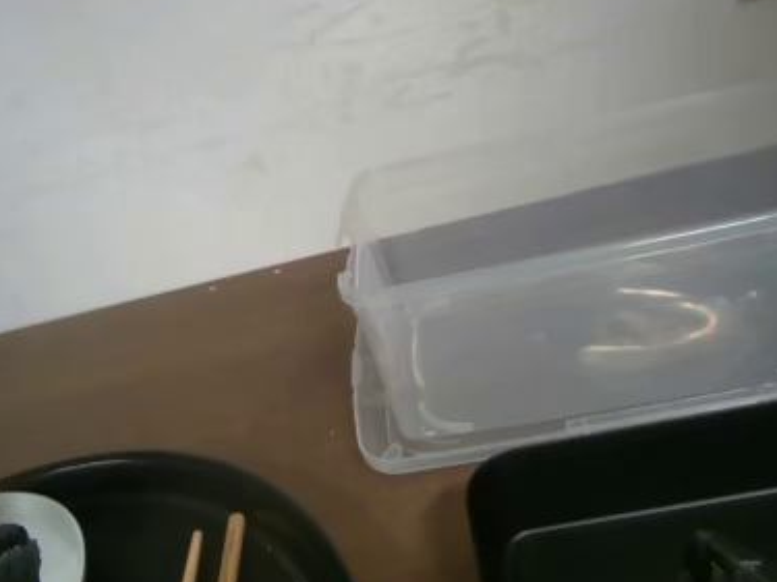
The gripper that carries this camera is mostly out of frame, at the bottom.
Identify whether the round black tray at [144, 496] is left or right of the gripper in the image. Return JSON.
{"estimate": "left"}

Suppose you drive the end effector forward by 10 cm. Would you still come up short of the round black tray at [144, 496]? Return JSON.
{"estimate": true}

